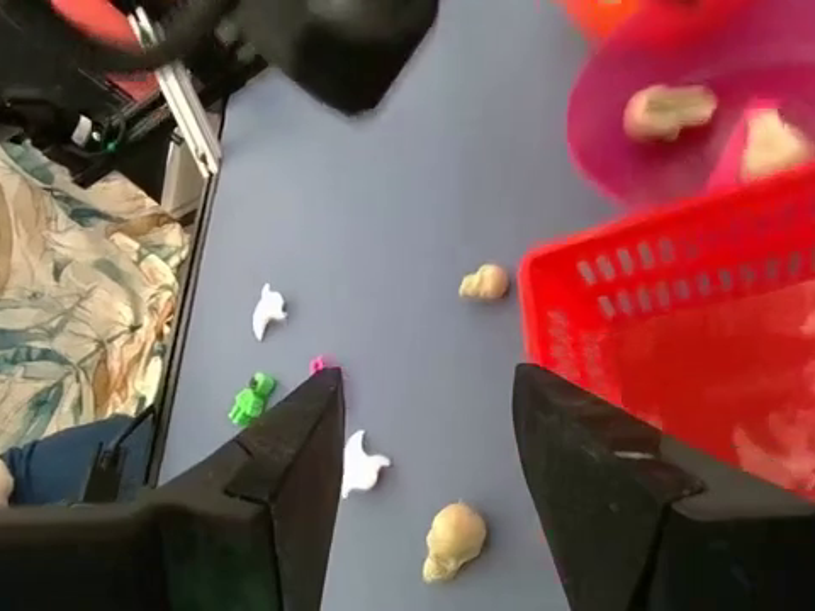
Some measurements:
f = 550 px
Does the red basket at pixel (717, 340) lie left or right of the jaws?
right
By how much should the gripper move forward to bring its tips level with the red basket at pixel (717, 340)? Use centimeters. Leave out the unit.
9.2
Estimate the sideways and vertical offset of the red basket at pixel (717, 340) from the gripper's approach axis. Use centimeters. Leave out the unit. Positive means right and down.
[11.9, 2.9]
